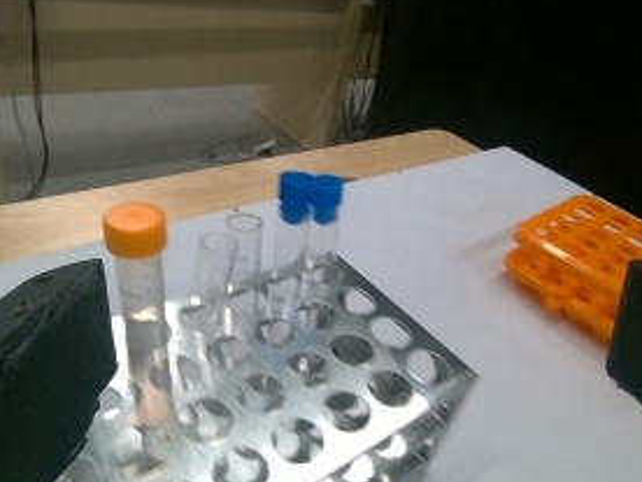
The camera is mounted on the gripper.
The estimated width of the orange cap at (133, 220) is 2.0 centimetres.
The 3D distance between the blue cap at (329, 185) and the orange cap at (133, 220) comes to 8.9 centimetres.
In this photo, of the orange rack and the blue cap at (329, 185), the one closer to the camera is the blue cap.
